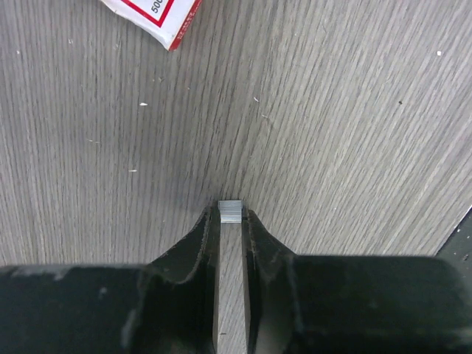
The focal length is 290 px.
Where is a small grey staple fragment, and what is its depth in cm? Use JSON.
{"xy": [230, 208], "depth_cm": 15.2}
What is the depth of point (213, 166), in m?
0.14
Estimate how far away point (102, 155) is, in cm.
14.1
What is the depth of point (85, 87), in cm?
12.5
